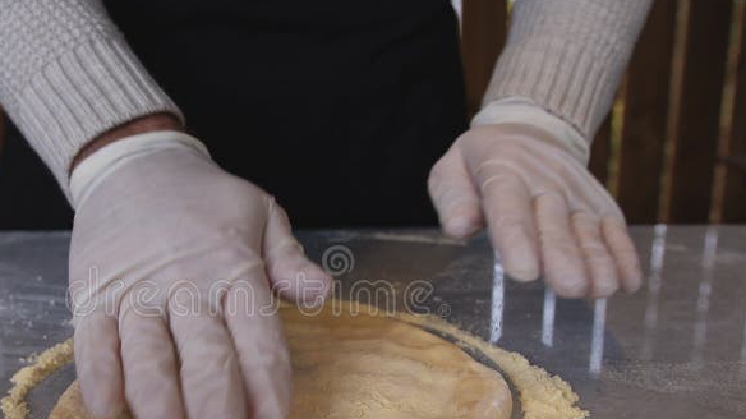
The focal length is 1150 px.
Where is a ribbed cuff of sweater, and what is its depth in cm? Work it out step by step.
Pixel: (86, 100)
Opposite edges: (26, 136), (142, 65)
Size in the image = sqrt((142 - 26)**2 + (136 - 65)**2) = 136 px
Actual size ~ 9.4 cm
Distance = focal length * actual size / size in the image = 1150 * 9.4 / 136 = 79.5 cm
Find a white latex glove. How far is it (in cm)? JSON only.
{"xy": [184, 259], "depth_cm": 70.1}
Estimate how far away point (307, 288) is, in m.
0.698
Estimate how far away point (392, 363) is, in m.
0.743
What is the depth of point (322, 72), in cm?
100.4
